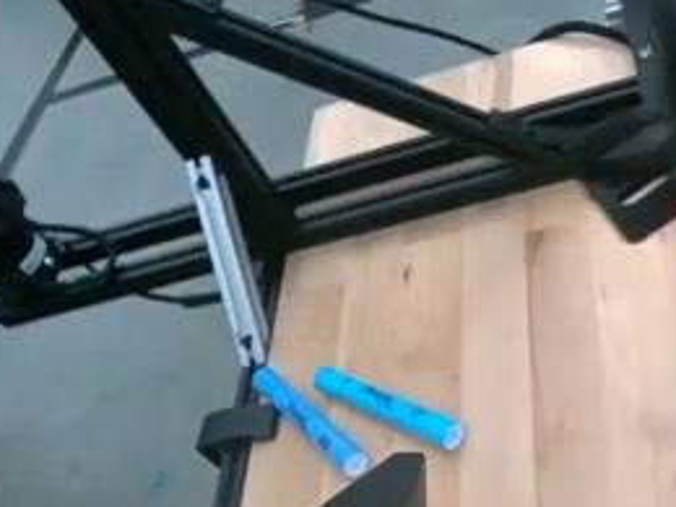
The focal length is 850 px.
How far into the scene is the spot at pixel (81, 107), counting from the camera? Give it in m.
3.15
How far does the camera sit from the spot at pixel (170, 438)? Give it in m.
1.84
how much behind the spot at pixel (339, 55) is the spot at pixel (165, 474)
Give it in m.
1.20
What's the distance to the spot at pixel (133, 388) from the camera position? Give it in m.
2.01
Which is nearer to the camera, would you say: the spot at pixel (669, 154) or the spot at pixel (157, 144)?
spot at pixel (669, 154)
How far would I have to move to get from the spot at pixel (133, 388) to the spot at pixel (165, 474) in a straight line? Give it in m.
0.29
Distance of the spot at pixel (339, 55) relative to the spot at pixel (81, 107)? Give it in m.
2.73
